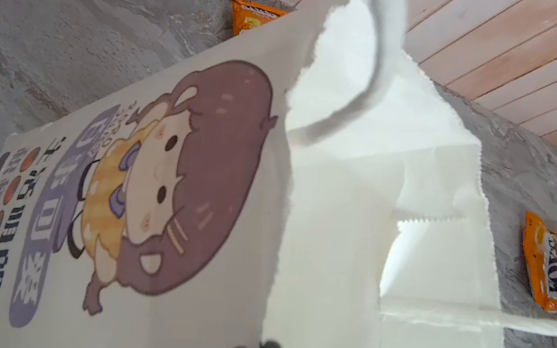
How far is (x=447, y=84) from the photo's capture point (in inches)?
27.30

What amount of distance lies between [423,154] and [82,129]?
0.486 feet

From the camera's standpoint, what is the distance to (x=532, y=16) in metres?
0.55

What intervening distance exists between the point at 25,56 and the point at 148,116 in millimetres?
275

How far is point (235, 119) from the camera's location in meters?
0.12

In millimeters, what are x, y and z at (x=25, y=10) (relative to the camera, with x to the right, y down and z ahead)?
(-214, -129, 366)

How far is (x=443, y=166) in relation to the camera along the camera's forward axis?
21.4 centimetres

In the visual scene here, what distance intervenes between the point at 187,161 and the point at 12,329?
0.324 feet

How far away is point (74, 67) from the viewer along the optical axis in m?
0.38

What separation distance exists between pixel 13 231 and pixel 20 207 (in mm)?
10

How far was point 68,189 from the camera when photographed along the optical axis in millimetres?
173

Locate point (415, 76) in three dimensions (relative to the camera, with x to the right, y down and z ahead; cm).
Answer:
(5.0, -3.5, 17.1)

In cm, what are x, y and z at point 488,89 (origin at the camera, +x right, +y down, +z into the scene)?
(31.3, -12.1, 69.9)

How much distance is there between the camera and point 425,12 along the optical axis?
1.817 feet

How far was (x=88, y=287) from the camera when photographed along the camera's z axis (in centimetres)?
13.8

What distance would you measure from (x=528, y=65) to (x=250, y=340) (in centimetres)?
67.7

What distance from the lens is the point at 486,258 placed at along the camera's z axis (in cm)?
22.7
